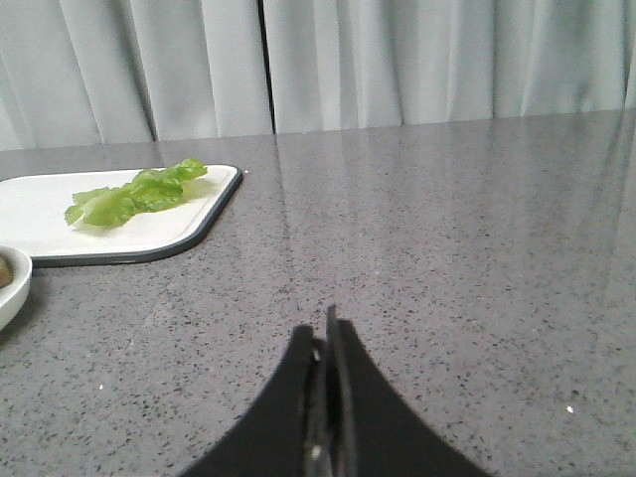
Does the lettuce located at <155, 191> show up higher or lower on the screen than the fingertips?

In the image, the lettuce located at <155, 191> appears higher than the fingertips.

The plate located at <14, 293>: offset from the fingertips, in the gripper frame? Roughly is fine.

Move the gripper 19 cm left, 8 cm down and 18 cm forward.

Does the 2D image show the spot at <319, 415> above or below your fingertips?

The spot at <319, 415> appears below the fingertips in the 2D image.

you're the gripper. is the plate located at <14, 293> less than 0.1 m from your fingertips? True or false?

False.

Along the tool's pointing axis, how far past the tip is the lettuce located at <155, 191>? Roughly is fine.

The lettuce located at <155, 191>: 36 cm.

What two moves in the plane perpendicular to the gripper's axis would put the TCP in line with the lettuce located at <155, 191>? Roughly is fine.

It's 16 cm left and 6 cm down.

